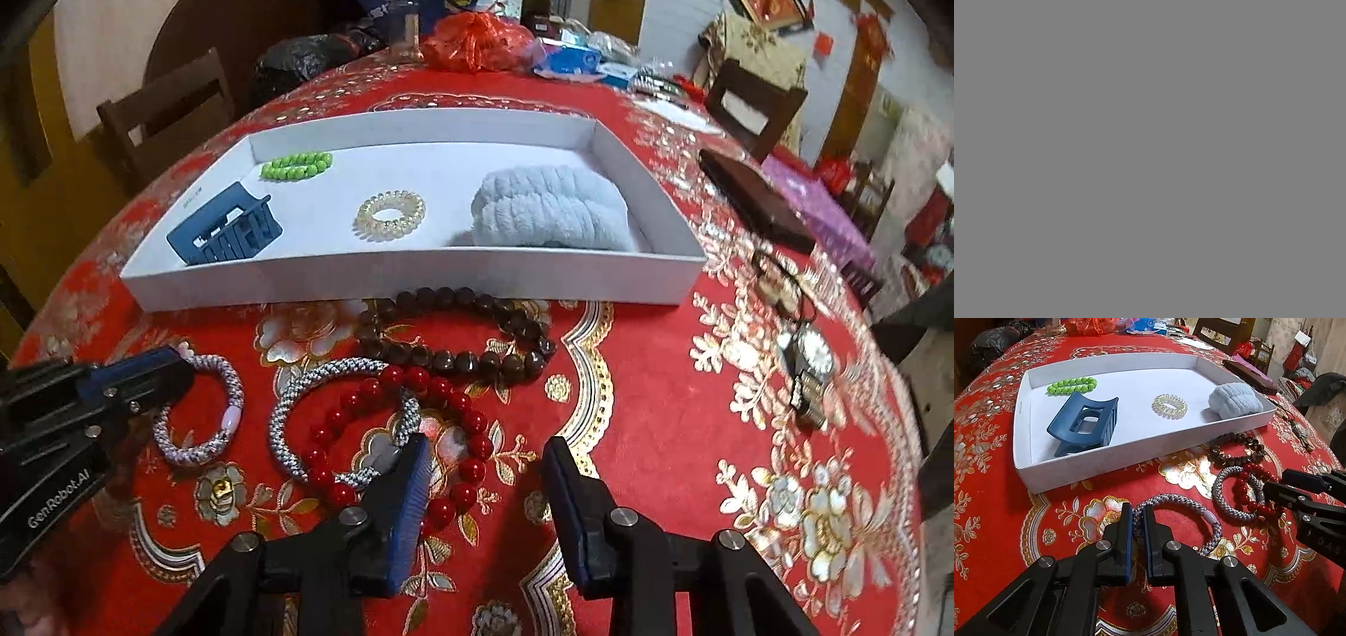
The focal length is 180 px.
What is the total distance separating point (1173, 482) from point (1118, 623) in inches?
4.60

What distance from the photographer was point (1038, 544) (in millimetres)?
105

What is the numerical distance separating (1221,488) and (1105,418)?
118 millimetres

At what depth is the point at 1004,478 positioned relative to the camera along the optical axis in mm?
129

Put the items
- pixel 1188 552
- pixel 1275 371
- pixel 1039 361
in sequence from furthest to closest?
pixel 1275 371 → pixel 1039 361 → pixel 1188 552

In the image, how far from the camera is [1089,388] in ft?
0.722

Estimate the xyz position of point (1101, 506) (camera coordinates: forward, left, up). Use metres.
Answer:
(0.132, 0.035, -0.022)

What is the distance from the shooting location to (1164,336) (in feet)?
1.928

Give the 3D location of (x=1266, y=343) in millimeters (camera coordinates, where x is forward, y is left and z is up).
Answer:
(2203, -2226, 2389)

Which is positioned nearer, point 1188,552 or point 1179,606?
point 1179,606

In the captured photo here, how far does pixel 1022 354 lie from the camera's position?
1.149 feet

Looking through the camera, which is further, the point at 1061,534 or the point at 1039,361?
the point at 1039,361

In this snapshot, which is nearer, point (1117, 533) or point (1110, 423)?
point (1117, 533)

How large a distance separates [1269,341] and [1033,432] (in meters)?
3.909

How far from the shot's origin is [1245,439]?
203mm

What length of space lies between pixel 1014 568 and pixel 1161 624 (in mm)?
103

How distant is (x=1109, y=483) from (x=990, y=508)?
10.8 centimetres

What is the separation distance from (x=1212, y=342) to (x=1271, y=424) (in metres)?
0.776

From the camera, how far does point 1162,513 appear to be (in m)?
0.136

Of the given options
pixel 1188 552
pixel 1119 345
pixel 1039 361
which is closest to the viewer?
pixel 1188 552

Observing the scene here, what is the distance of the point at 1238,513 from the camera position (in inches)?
5.39

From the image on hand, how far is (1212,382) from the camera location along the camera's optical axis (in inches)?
12.23

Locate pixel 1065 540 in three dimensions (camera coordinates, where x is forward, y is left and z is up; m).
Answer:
(0.111, 0.057, -0.044)
